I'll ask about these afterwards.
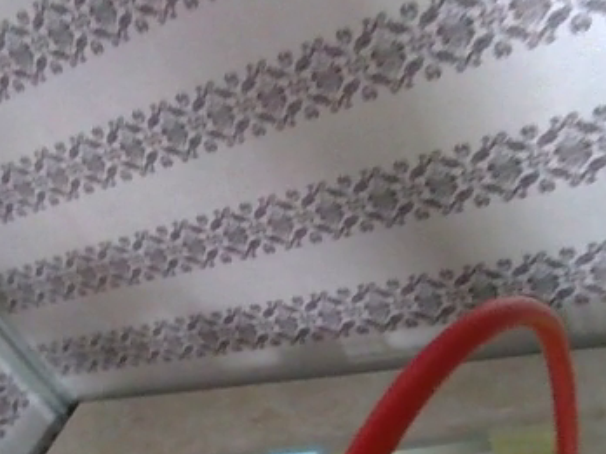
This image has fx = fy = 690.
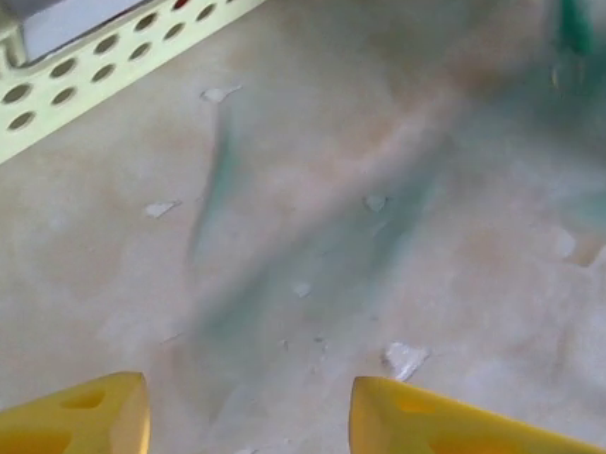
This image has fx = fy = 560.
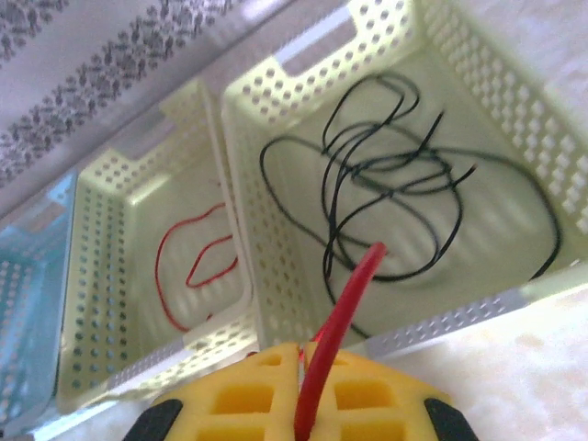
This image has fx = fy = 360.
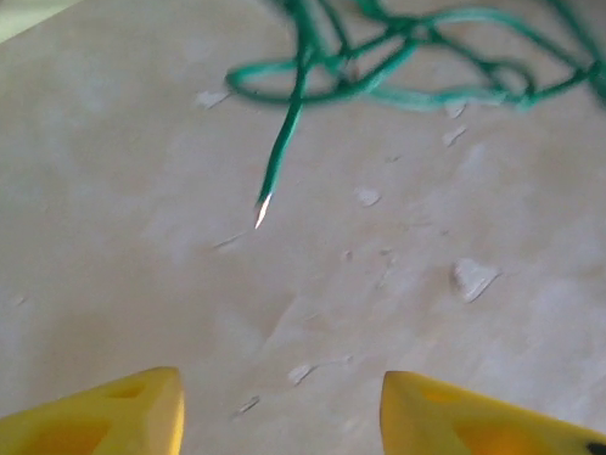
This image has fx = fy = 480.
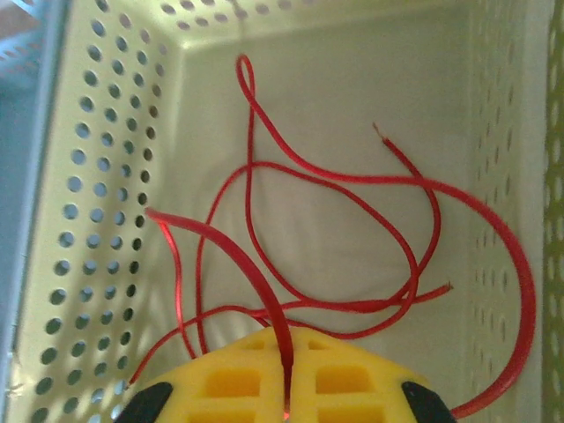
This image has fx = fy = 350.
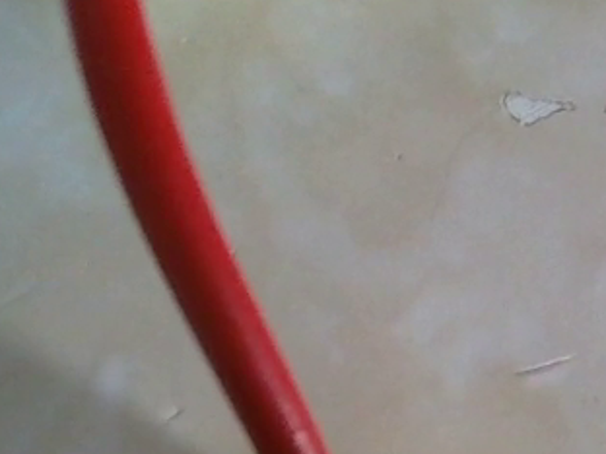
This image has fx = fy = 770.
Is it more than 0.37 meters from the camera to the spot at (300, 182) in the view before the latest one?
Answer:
No
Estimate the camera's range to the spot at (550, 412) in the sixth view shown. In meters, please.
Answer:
Around 0.105 meters.
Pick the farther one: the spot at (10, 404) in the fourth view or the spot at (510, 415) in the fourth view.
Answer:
The spot at (10, 404) in the fourth view is farther.
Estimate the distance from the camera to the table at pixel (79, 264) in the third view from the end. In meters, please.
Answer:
Depth: 0.116 meters.
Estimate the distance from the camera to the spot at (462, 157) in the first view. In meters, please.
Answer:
Its depth is about 0.633 meters.
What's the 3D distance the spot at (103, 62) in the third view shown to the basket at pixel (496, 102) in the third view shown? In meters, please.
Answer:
0.561 meters or so.
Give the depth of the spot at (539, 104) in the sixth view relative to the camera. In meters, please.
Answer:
Maybe 0.123 meters.
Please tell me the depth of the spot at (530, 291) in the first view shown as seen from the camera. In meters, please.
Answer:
Its depth is about 0.693 meters.
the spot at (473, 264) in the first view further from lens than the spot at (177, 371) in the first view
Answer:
No
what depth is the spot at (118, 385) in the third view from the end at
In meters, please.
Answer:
0.081 meters from the camera.
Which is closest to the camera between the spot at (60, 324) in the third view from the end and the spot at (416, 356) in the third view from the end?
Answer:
The spot at (60, 324) in the third view from the end, it seems.
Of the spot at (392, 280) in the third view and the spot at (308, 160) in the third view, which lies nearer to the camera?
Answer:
I'd say the spot at (392, 280) in the third view.
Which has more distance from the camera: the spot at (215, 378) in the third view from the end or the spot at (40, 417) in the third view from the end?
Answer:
The spot at (215, 378) in the third view from the end is more distant.
